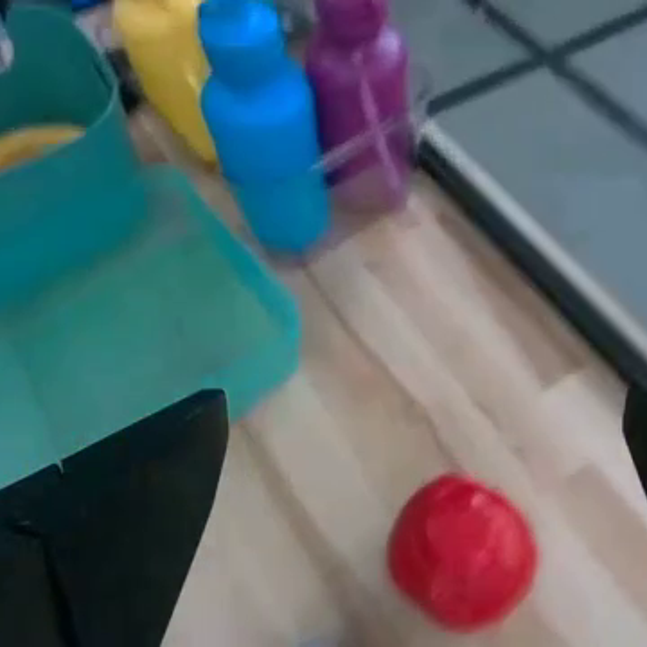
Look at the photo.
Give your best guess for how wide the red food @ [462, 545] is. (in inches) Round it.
Best guess: 3 in.
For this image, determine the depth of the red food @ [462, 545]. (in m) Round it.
Approximately 0.29 m.
